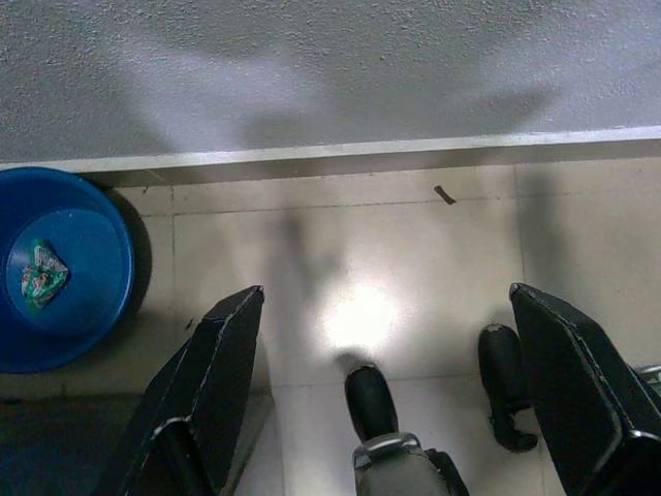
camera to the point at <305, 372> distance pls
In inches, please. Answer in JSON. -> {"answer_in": 27}
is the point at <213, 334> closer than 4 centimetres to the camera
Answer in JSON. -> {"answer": false}
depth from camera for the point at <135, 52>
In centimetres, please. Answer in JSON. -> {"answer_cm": 35}
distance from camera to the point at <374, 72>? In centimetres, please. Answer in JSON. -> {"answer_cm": 40}
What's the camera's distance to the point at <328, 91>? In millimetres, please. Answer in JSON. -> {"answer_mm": 439}
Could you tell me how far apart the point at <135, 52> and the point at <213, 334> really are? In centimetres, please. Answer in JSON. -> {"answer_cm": 35}
